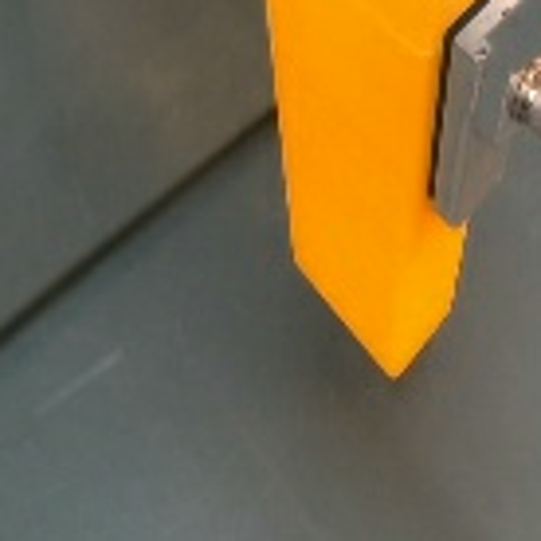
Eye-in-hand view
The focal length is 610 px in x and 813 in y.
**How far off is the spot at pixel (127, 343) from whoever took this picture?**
around 221 mm

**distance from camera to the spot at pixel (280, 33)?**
around 138 mm

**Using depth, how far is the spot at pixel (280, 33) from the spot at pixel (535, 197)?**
around 142 mm

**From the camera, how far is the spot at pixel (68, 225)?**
around 224 mm

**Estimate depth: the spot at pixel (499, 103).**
around 106 mm

